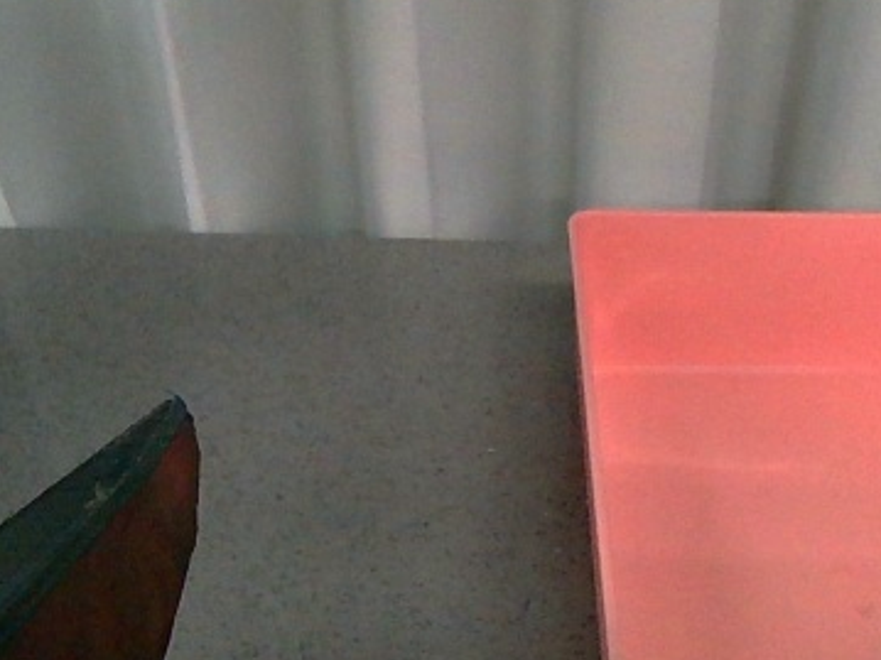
Prompt: Robot, how far are your fingertips from the bin at pixel (825, 521)?
(A) 42.4 centimetres (B) 26.6 centimetres
Response: A

